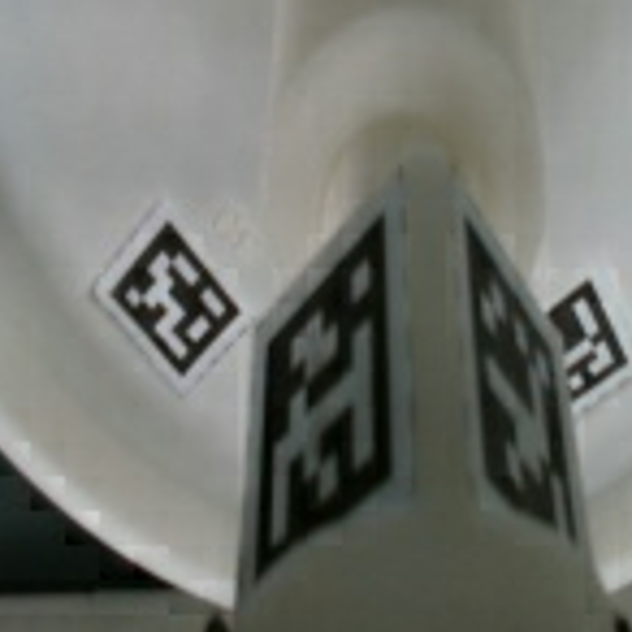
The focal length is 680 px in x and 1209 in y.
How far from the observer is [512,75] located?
0.275ft

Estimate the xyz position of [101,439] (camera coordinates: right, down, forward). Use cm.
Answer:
(-5.2, 1.7, 17.5)

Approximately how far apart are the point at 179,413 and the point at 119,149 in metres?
0.048

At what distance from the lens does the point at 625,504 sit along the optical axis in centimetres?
16.9

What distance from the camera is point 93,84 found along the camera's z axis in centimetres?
13.7

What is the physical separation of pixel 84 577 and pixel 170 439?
0.179ft

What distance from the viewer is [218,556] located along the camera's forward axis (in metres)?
0.186

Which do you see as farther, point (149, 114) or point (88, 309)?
point (88, 309)

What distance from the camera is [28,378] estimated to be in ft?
0.538

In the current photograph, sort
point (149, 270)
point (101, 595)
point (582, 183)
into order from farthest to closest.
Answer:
point (101, 595) → point (149, 270) → point (582, 183)

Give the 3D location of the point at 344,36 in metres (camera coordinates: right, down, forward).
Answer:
(0.004, -0.020, 0.087)

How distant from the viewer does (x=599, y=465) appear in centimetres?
17.2

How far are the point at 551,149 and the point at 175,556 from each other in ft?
0.362

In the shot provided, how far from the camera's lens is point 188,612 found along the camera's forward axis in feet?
0.643

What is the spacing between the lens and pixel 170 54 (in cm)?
13.2

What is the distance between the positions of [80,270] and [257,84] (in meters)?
0.052

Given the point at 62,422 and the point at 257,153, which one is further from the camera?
the point at 62,422

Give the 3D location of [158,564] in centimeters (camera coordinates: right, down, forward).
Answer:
(-4.0, 3.6, 18.1)

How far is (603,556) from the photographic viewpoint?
0.564 feet

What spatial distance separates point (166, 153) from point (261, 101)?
0.071 feet

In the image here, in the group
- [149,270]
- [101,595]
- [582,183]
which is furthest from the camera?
[101,595]

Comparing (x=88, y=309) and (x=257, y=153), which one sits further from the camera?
(x=88, y=309)

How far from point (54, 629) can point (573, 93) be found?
169 millimetres
